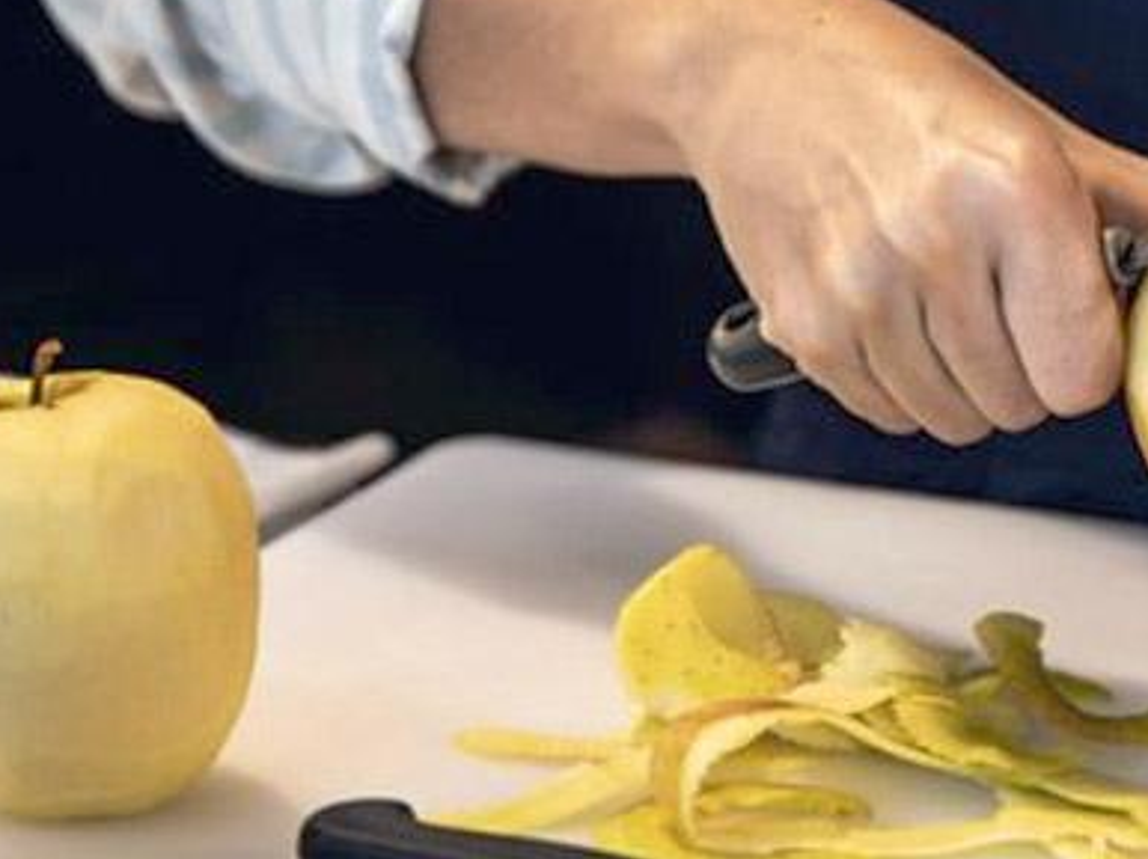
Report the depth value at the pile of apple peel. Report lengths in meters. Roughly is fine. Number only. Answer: 1.3
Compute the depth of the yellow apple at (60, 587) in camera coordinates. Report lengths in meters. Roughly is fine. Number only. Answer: 1.2
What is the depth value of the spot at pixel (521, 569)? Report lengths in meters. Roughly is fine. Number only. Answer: 1.4
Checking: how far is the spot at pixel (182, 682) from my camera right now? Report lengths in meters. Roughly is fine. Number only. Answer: 1.2
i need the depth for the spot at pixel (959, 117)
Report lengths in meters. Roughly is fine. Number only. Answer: 1.3
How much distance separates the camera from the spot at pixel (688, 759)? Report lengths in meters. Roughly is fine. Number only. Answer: 1.2
